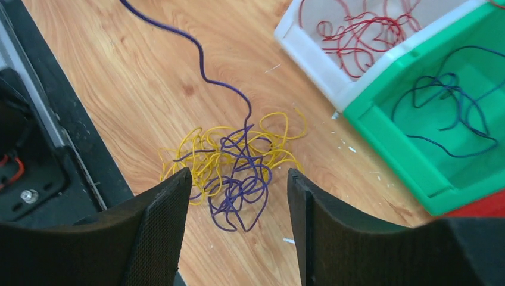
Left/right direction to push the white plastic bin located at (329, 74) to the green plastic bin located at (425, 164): right.
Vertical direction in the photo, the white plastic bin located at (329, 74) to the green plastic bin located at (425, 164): down.
